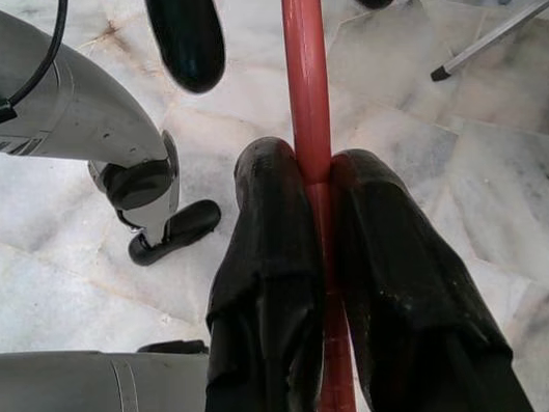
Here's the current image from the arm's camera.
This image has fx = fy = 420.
(1) Please report the distance between the lens and the spot at pixel [160, 33]. Round it. Say it as you would aloud.
Solution: five inches
(2) How far does the spot at pixel [125, 19] lie from the point of view of this shot? Round it. Say it as you would aloud.
Solution: thirty-eight inches
(3) Quick one: depth of the spot at pixel [317, 179]? Round it. Say it as you would aloud.
Solution: three inches
(4) Depth to the spot at pixel [457, 107], please. Round it. Say it as you would aloud.
Solution: thirty-three inches
